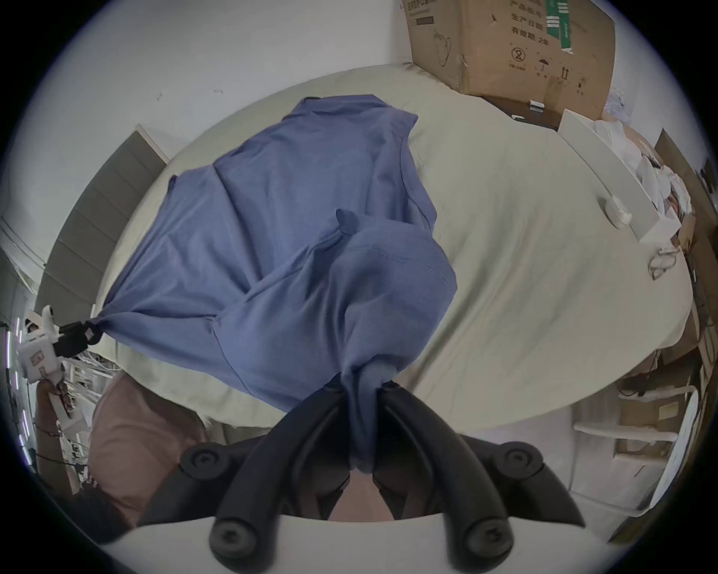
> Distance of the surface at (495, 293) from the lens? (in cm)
15.1 centimeters
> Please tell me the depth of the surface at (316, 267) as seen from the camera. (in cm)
19.4 centimeters
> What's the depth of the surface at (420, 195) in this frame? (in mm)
202 millimeters
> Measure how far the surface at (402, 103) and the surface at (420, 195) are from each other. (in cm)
29.4 centimeters
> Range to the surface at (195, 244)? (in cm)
26.0 centimeters
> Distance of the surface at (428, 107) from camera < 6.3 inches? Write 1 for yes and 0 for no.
0
